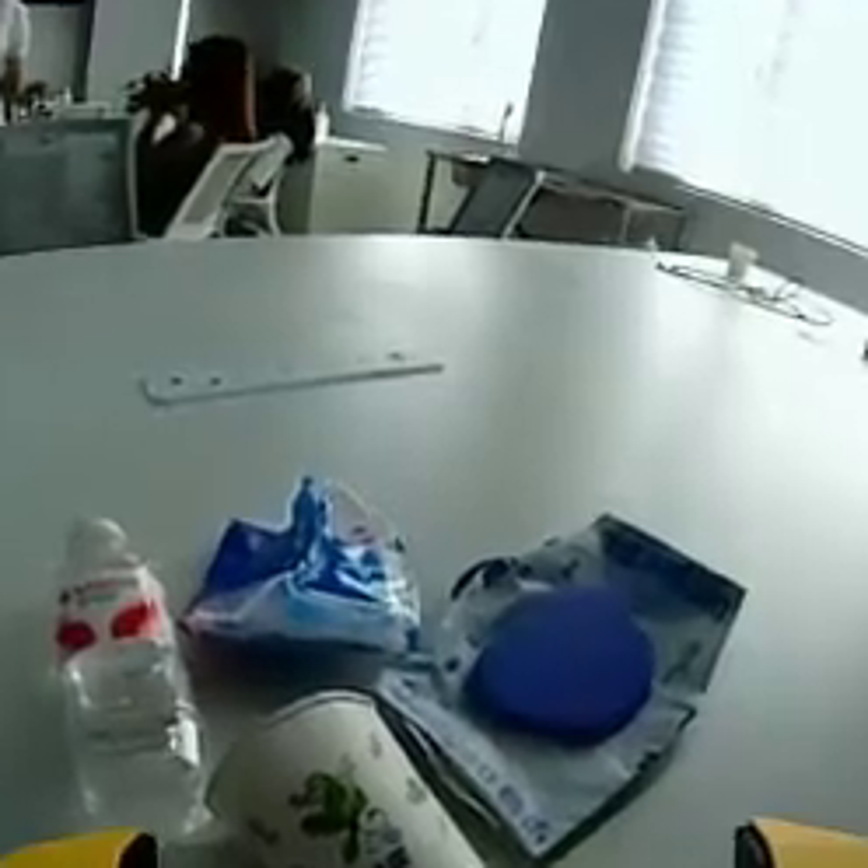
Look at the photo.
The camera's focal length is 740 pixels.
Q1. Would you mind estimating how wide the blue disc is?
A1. I'd say 0.083 metres.

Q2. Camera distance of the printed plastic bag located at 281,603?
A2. It's 0.306 metres away.

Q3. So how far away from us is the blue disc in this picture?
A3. Its depth is about 0.345 metres.

